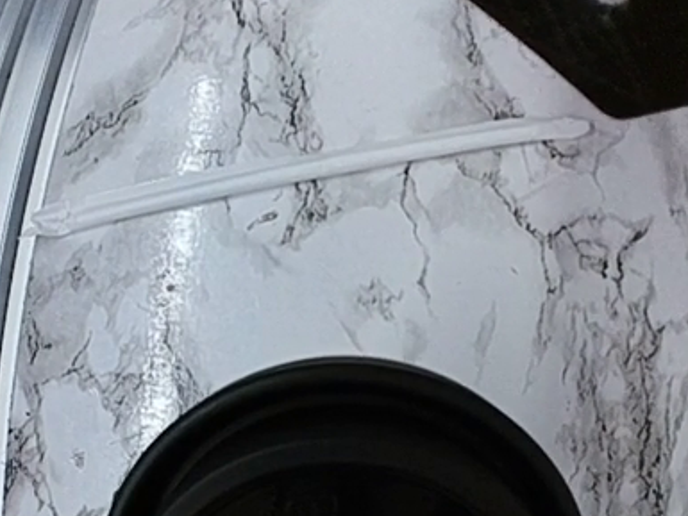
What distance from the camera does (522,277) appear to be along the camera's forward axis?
227 millimetres

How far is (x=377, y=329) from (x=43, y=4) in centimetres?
23.1

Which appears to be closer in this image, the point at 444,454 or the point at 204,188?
the point at 444,454

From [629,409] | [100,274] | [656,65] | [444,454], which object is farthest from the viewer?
[100,274]

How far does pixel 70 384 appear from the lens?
0.744 ft

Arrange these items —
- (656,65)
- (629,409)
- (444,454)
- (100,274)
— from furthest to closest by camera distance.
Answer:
(100,274) → (629,409) → (444,454) → (656,65)

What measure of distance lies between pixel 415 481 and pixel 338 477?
11mm

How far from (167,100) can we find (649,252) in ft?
0.68

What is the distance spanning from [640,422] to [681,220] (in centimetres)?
8.4

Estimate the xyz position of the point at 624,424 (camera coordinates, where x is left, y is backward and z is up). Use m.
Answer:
(-0.108, -0.213, -0.062)

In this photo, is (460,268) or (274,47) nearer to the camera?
(460,268)

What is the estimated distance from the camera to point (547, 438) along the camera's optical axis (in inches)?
8.41

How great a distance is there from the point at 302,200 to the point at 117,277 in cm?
8.0

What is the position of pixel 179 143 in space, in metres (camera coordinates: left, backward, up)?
(0.067, -0.246, 0.048)

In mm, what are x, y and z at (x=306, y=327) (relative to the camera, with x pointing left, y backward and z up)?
(14, -227, -26)

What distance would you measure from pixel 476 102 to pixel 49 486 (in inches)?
9.22

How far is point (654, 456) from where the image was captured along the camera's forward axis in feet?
0.69

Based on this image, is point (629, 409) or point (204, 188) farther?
point (204, 188)

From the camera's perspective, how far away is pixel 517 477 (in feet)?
0.31

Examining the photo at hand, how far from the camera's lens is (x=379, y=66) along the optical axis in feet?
0.81

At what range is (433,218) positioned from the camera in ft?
0.77

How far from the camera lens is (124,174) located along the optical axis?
0.24m

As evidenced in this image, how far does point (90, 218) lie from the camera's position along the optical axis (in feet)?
0.79
